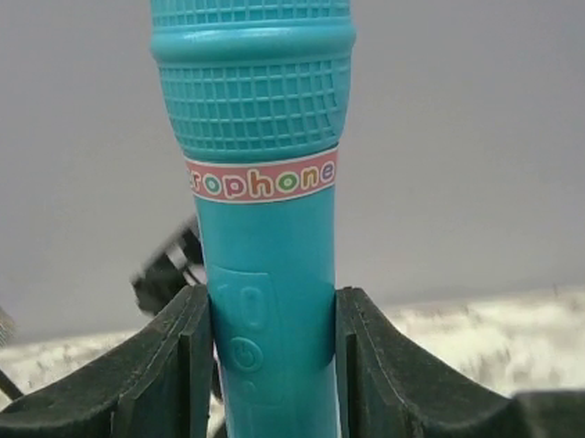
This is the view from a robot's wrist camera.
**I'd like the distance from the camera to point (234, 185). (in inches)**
4.6

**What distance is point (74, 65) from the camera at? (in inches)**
21.2

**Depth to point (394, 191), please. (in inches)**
23.2

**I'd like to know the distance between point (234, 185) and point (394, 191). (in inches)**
19.2

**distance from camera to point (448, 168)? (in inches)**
22.1

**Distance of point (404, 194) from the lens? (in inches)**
23.2

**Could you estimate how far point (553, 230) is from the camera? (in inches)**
23.5

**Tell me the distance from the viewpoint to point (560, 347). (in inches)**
23.0

